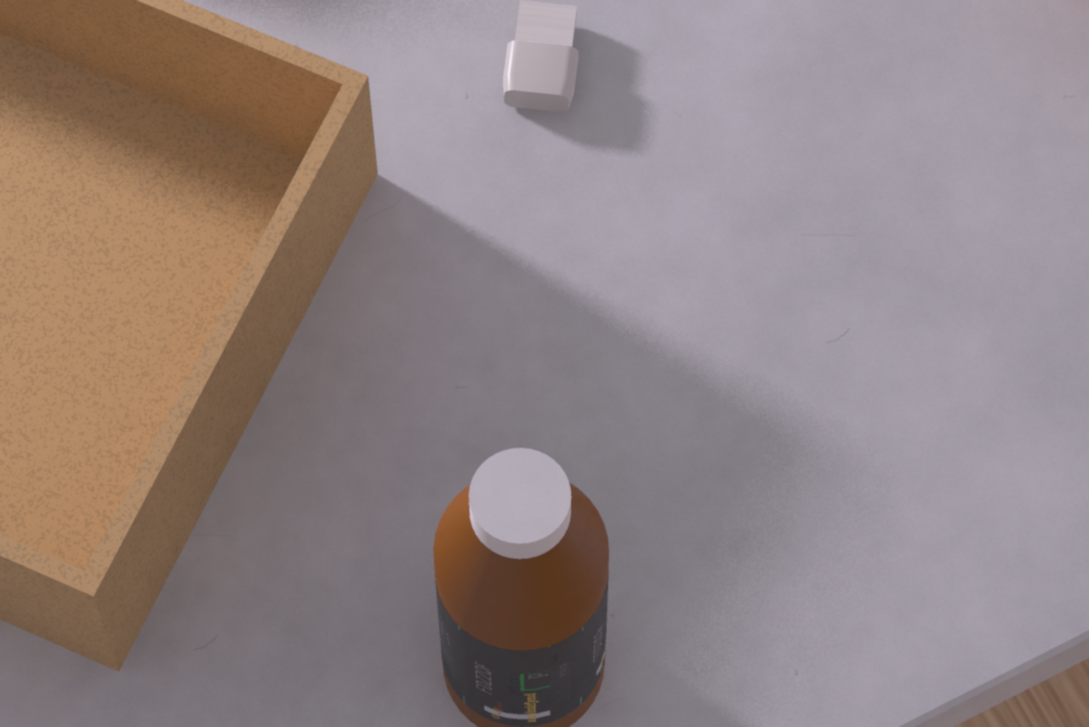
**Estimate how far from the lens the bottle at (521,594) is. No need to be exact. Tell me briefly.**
Somewhere near 1.1 m.

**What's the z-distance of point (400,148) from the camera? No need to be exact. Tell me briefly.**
About 1.3 m from the camera.

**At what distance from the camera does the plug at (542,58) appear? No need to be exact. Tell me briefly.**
1.3 m from the camera.

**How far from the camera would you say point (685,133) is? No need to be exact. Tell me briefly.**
1.3 m or so.

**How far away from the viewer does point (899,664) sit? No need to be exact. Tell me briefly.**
The camera is 1.3 m from point (899,664).

